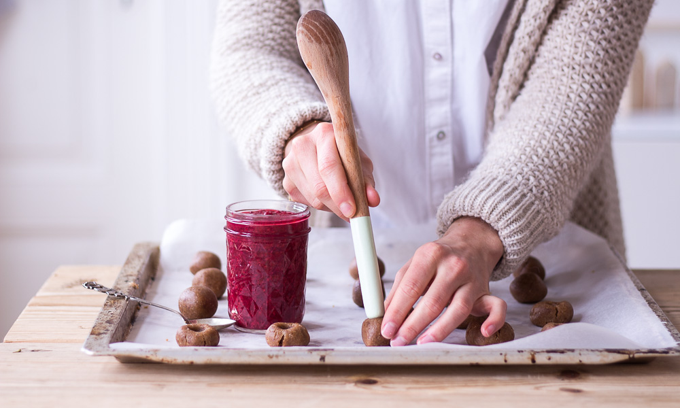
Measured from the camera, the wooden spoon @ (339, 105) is 79.6 cm away.
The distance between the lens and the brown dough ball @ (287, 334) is 78.0 cm.
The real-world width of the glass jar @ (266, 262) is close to 6.6 cm.
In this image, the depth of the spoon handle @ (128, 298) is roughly 83.8 cm.
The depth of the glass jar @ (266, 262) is 82.6 cm.
